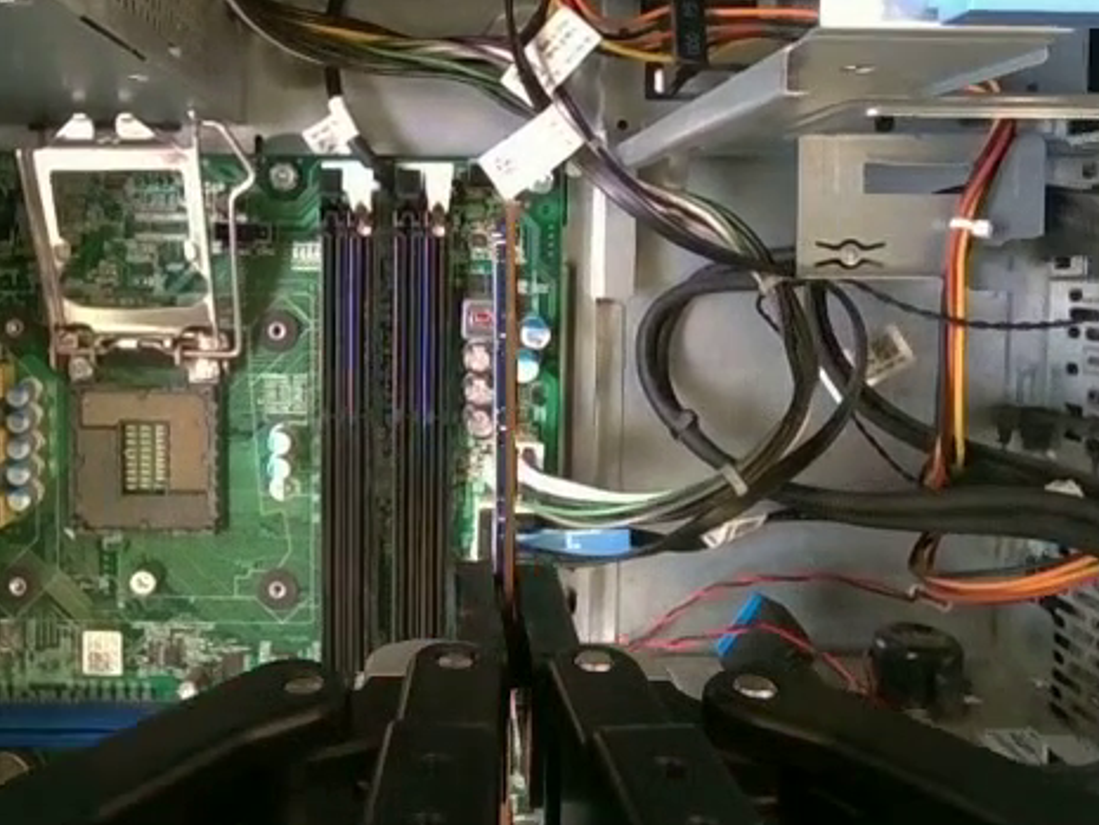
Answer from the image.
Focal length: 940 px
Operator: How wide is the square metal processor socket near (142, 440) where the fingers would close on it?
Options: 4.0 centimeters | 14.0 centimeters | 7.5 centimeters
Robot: 4.0 centimeters
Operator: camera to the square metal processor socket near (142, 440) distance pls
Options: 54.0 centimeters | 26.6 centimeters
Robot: 26.6 centimeters
